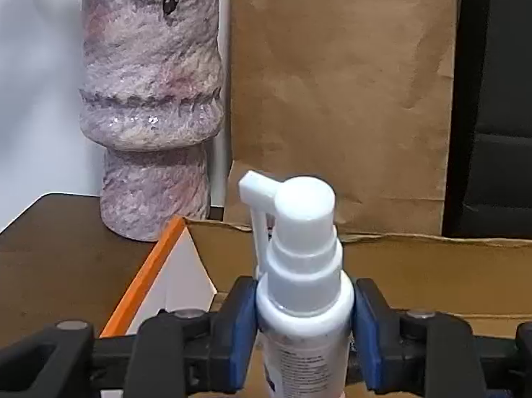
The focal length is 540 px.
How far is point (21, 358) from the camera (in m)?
0.081
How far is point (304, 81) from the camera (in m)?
0.476
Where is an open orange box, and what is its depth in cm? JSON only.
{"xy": [166, 262], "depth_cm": 32.8}
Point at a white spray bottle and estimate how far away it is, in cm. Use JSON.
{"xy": [303, 312], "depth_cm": 12.5}
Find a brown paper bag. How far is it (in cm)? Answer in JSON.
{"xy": [343, 96], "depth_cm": 47.1}
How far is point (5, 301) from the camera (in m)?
0.365
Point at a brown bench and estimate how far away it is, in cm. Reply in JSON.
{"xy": [7, 254], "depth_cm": 42.8}
